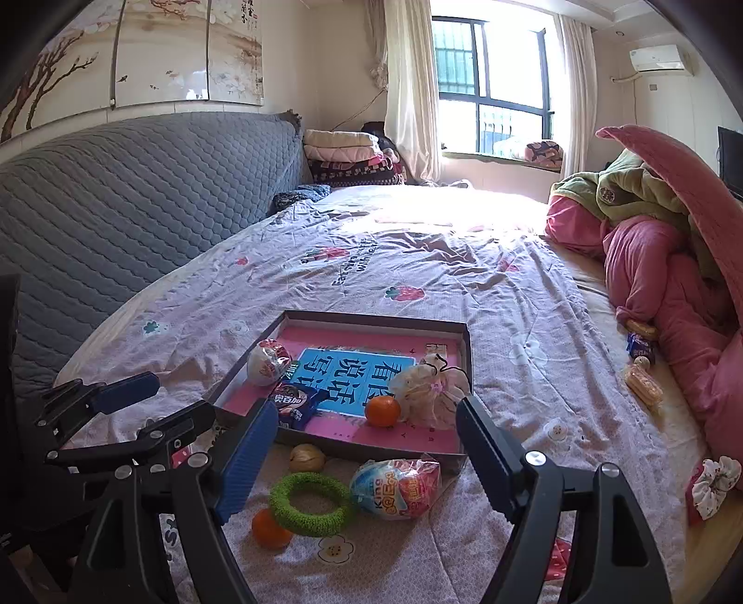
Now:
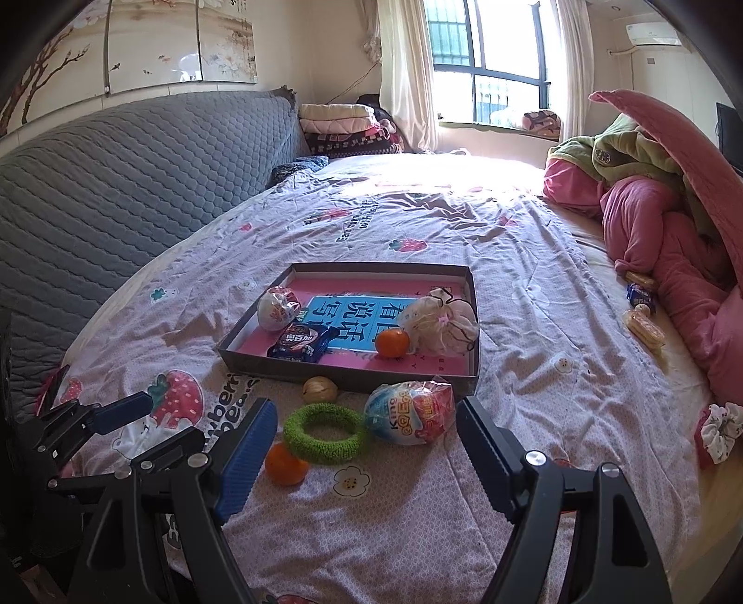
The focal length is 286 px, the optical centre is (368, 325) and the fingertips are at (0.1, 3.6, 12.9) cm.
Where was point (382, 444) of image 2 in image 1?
[367, 517]
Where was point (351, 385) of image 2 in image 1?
[339, 452]
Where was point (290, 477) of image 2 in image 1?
[275, 542]
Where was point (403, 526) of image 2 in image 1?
[383, 595]
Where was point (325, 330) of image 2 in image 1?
[314, 393]
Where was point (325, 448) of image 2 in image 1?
[310, 522]
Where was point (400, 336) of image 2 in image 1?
[391, 406]
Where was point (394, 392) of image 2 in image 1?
[379, 473]
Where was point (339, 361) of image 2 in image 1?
[327, 427]
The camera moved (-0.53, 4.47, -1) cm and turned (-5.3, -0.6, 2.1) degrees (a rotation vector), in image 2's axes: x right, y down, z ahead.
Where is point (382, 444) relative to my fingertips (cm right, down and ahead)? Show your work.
In image 1: (367, 517)
Lens distortion: too large to triangulate
Depth ≈ 24.4 cm
Right of the camera ≈ 1.3 cm
Down from the camera ≈ 10.8 cm
Offset = (right, down, depth) - fingertips = (1.3, 10.8, 24.4) - (0.1, 3.6, 12.9) = (1.2, 7.2, 11.5) cm
Between the fingers? no
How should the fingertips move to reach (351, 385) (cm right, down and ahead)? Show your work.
In image 1: (339, 452)
Lens distortion: too large to triangulate
Depth ≈ 29.0 cm
Right of the camera = (x - centre x) · depth / focal length = (351 - 368) · 29.0 / 286 = -1.7 cm
Down from the camera = (y - centre y) · depth / focal length = (385 - 325) · 29.0 / 286 = 6.1 cm
Offset = (right, down, depth) - fingertips = (-1.7, 6.1, 29.0) - (0.1, 3.6, 12.9) = (-1.8, 2.5, 16.1) cm
Between the fingers? no
